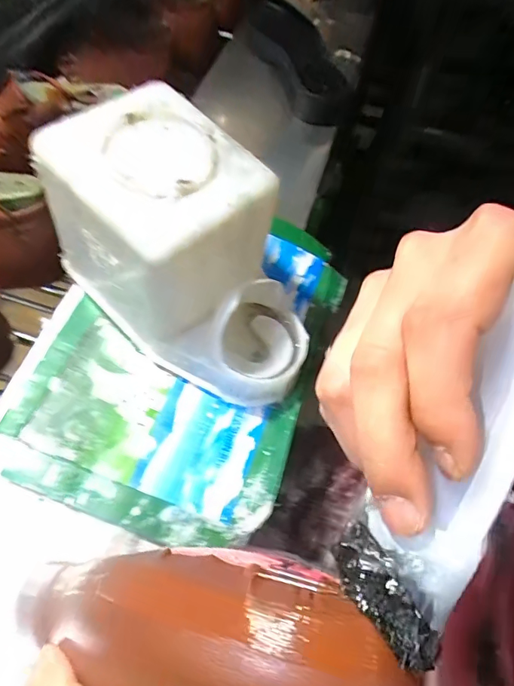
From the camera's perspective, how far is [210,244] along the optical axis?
0.332 meters

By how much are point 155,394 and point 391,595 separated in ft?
1.023

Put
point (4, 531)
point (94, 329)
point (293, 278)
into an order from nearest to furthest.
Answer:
point (4, 531)
point (94, 329)
point (293, 278)

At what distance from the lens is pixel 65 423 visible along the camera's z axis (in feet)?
1.298

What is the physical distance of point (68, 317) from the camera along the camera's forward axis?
447mm

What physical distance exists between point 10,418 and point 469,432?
0.387m

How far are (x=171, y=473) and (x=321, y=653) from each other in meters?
0.274

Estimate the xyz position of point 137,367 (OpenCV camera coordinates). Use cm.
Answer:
(-11.5, 2.4, 43.2)

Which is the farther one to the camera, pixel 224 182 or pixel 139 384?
pixel 139 384

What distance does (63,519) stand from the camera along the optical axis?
0.368 meters

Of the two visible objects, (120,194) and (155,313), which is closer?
(120,194)

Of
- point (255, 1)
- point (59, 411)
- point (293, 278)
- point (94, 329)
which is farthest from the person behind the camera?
point (255, 1)

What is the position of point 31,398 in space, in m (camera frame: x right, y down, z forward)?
(-0.204, 0.050, 0.405)

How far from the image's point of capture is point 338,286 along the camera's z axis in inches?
21.08

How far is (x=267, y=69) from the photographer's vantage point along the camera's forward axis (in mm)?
824

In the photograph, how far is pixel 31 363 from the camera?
16.77 inches

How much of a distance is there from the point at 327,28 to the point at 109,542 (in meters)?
1.124

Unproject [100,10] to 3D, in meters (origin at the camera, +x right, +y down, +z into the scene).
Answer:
(-0.198, -0.422, 0.568)

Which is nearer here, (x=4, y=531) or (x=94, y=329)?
(x=4, y=531)

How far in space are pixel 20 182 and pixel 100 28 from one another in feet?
0.957

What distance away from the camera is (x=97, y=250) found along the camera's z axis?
1.199 ft

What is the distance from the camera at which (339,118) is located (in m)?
0.750

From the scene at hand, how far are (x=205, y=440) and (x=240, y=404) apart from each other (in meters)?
0.046
